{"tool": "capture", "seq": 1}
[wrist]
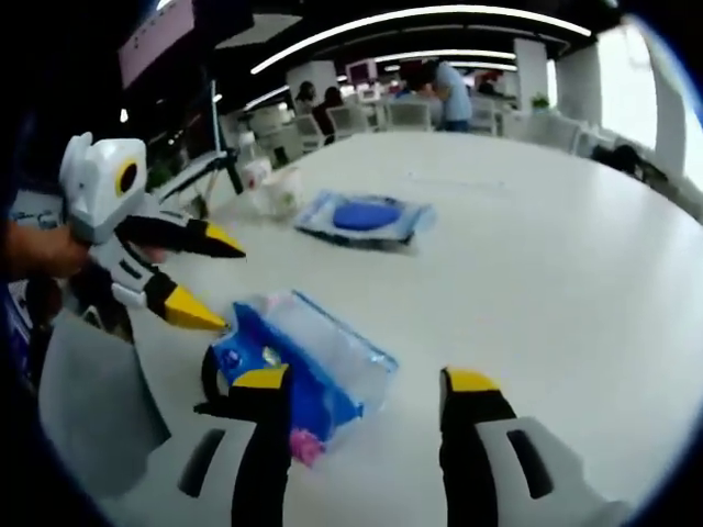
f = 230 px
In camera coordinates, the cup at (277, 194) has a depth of 37.1 cm.
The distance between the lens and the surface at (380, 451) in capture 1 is 12.4 cm.
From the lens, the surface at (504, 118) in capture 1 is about 193.9 cm away.
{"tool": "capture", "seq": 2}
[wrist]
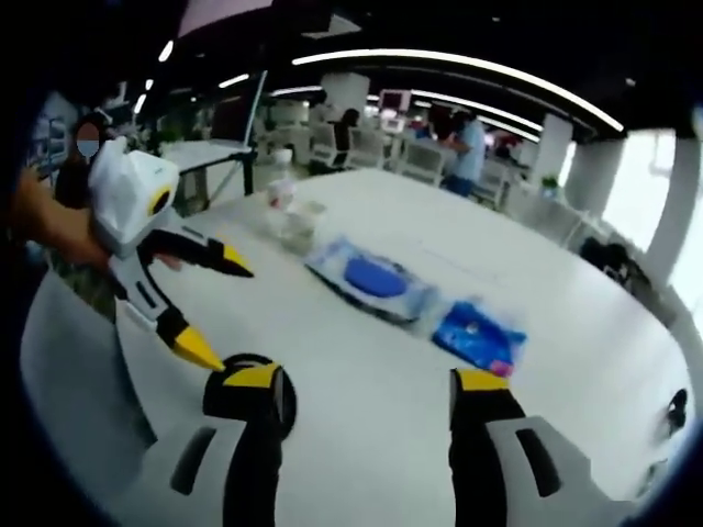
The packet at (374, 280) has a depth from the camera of 36.9 cm.
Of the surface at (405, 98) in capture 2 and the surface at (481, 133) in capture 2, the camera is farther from the surface at (405, 98) in capture 2.
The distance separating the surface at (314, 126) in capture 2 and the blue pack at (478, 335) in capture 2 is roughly 321.4 cm.
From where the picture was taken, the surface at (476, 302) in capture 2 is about 29.7 cm away.
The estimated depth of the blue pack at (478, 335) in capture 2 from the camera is 29.5 cm.
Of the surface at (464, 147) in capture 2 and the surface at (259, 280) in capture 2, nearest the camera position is the surface at (259, 280) in capture 2.
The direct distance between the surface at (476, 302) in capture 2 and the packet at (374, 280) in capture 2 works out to 16.1 cm.
